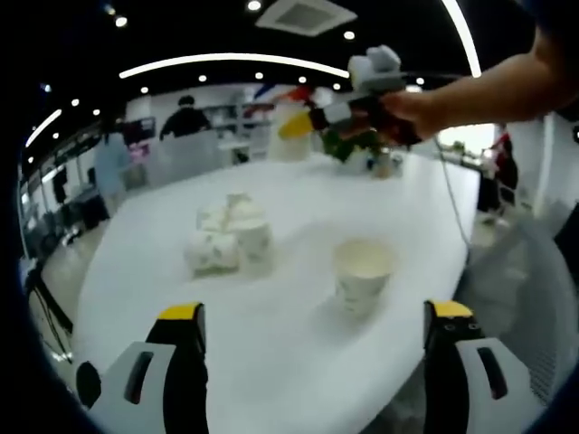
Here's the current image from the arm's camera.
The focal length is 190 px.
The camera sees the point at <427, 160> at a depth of 1423 millimetres.
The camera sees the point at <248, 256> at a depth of 267 millimetres.
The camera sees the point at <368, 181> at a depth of 744 millimetres.
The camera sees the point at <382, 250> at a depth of 214 millimetres.
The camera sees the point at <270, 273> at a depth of 294 millimetres.
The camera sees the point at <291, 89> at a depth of 4794 millimetres.
